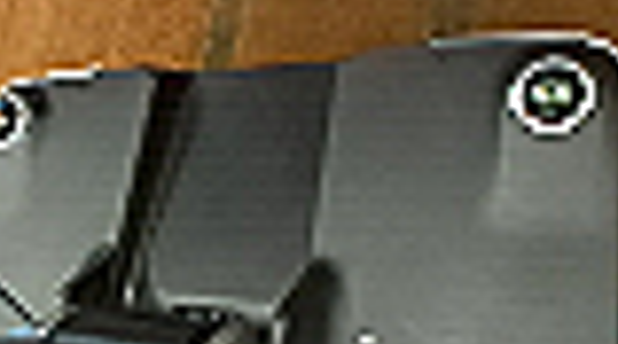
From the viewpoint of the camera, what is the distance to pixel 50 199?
694 mm

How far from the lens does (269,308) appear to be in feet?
1.87

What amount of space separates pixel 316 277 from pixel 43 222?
31.5cm

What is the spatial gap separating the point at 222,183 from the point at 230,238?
5.7 centimetres

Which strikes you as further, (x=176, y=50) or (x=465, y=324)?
(x=176, y=50)

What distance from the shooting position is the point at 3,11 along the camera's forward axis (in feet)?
4.01

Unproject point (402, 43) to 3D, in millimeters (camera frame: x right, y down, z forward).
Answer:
(116, -159, 874)

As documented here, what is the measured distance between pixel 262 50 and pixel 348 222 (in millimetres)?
481

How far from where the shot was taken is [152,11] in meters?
1.07

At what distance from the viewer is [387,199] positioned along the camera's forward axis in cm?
53.0

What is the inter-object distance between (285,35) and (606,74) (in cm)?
53.2

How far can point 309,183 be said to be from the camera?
0.60m

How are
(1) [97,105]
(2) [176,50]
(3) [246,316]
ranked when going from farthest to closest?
(2) [176,50]
(1) [97,105]
(3) [246,316]

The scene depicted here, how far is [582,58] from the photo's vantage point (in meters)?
0.50

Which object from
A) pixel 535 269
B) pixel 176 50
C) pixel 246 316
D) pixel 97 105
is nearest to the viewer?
pixel 535 269

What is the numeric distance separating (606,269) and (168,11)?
78.3 centimetres

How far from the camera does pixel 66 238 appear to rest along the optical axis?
675 millimetres

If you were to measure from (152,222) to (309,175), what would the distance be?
0.17 metres

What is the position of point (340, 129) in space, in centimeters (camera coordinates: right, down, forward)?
(2.5, -3.4, 56.9)

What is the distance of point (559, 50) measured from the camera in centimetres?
50.9

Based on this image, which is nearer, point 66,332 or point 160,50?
point 66,332

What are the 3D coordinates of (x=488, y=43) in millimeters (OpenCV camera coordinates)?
(136, -98, 535)
